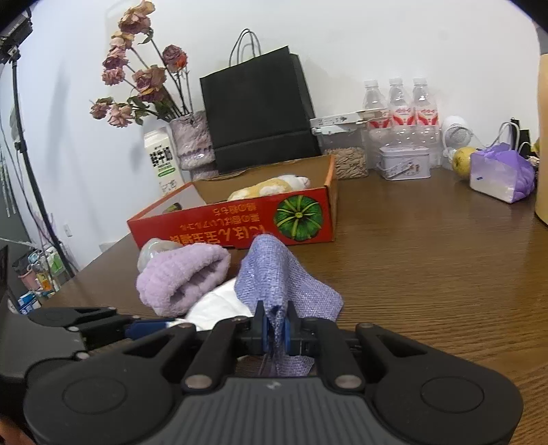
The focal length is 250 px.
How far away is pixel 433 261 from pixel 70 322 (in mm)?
325

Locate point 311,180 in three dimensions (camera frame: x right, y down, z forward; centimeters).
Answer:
(7.4, -13.1, 49.1)

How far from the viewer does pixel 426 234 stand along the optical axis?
0.884 feet

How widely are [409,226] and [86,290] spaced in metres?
0.513

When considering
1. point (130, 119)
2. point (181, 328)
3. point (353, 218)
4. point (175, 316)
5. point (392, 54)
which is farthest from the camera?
point (130, 119)

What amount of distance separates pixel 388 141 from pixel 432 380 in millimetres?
586

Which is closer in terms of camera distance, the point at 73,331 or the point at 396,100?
the point at 73,331

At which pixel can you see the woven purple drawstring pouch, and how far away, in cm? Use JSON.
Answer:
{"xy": [274, 273], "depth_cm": 13.5}

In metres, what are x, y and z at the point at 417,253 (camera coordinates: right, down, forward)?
(0.153, 0.007, 0.242)

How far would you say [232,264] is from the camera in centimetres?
31.2

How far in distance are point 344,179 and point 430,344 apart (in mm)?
452

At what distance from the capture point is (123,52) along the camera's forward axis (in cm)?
38.5

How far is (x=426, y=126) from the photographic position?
0.460 metres

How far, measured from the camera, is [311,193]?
277 millimetres

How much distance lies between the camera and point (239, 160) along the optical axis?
23.42 inches

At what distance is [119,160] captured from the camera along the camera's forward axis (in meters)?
0.852

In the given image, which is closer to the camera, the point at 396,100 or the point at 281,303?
the point at 281,303

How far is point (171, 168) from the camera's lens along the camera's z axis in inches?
24.60
